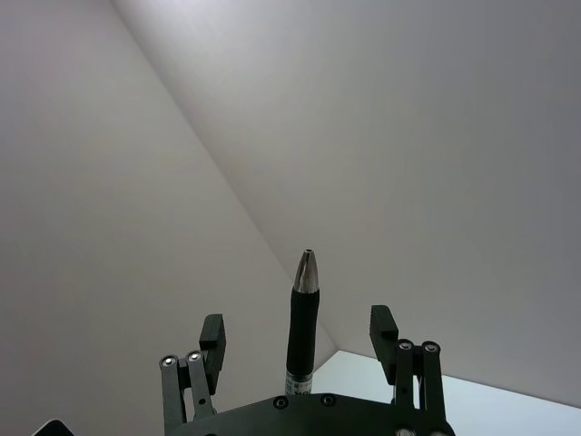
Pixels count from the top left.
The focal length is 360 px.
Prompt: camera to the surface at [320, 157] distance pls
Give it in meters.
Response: The surface at [320, 157] sits about 0.532 m away.

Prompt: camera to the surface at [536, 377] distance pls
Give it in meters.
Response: The surface at [536, 377] sits about 0.441 m away.

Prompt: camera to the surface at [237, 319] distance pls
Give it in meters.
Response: The surface at [237, 319] sits about 0.793 m away.

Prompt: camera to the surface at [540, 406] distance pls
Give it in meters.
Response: The surface at [540, 406] sits about 0.442 m away.

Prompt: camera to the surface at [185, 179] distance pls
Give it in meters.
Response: The surface at [185, 179] sits about 0.776 m away.

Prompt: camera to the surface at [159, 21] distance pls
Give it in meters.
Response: The surface at [159, 21] sits about 0.658 m away.

